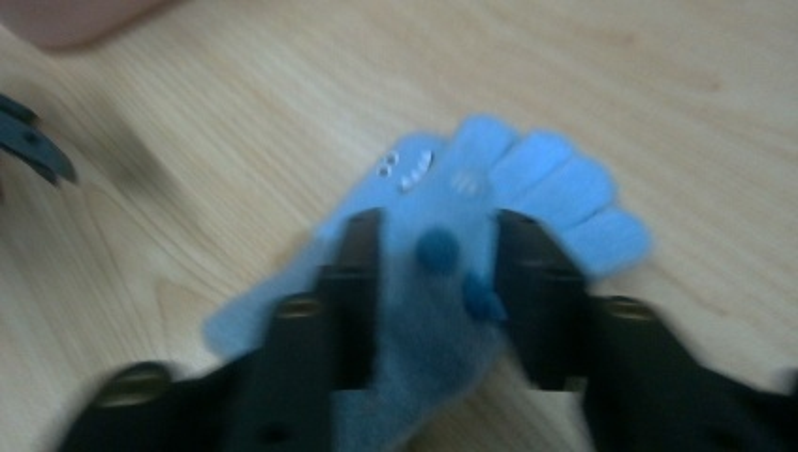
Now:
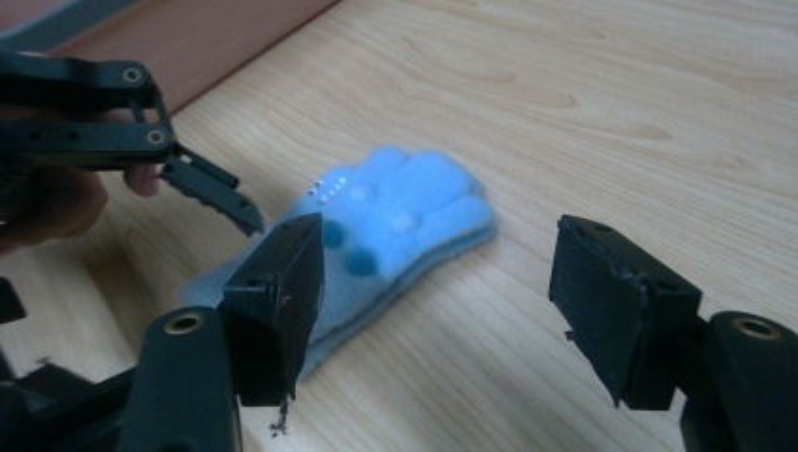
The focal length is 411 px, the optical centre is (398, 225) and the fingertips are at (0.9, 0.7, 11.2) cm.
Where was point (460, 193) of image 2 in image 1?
[604, 203]
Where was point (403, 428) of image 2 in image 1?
out of view
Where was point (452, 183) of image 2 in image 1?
[592, 188]
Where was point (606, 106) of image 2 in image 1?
[759, 96]
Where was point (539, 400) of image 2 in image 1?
out of view
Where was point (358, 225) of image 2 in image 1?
[470, 234]
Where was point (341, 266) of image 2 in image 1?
[458, 301]
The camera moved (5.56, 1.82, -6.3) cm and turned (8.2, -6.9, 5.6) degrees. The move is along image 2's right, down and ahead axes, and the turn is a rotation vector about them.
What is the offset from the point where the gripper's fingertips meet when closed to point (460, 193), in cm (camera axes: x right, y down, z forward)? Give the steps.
Match in image 1: (604, 203)
Lens distortion: small
With the camera's turn undone = (604, 203) rotated by (-8.2, 6.9, -5.6) degrees = (669, 238)
Shift in x = 669 - 460 = 209 px
Pixels from centre = 669 - 398 = 271 px
Depth = (focal length * move right - pixels from centre * move ahead) / shift = (411 * 5.56 - 271 * (-6.3)) / 209 = (2285.16 - (-1707.3)) / 209 = 3992.46 / 209 = 19.1 cm
Right of the camera = (x - centre x) * depth / focal length = (460 - 398) * 19.1 / 411 = 2.9 cm
Down from the camera = (y - centre y) * depth / focal length = (193 - 225) * 19.1 / 411 = -1.5 cm
From the fingertips = (right, down, depth) - fingertips = (2.9, -1.5, 19.1) - (0.9, 0.7, 11.2) = (2.0, -2.2, 7.9) cm
Between the fingers? no
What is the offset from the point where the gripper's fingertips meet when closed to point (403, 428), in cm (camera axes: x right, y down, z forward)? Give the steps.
Match in image 1: out of view, so can't triangulate
Depth ≈ 15.5 cm
Right of the camera = (x - centre x) * depth / focal length = (403 - 398) * 15.5 / 411 = 0.2 cm
Down from the camera = (y - centre y) * depth / focal length = (428 - 225) * 15.5 / 411 = 7.7 cm
From the fingertips = (right, down, depth) - fingertips = (0.2, 7.7, 15.5) - (0.9, 0.7, 11.2) = (-0.7, 7.0, 4.3) cm
Between the fingers? no
